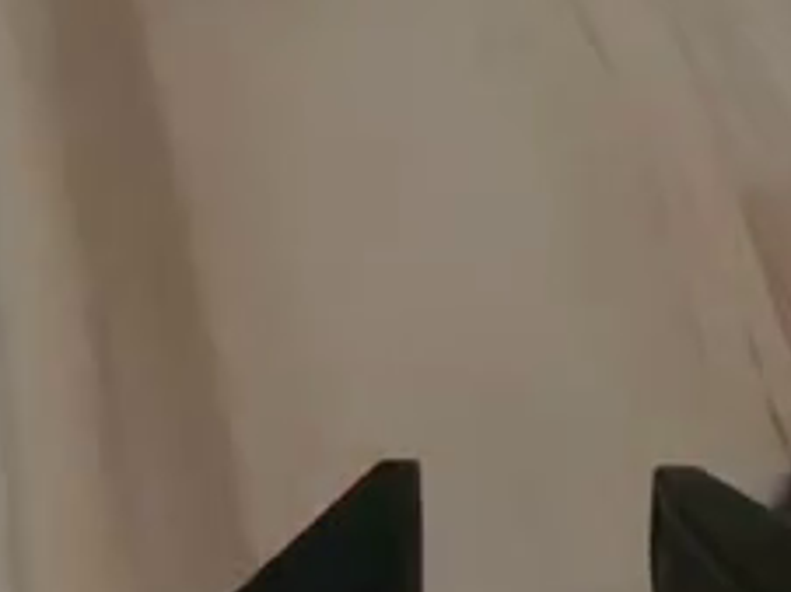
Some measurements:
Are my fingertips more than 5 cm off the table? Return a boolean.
True.
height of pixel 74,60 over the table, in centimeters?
Around 0.0 cm.
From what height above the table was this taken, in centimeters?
Around 20.2 cm.
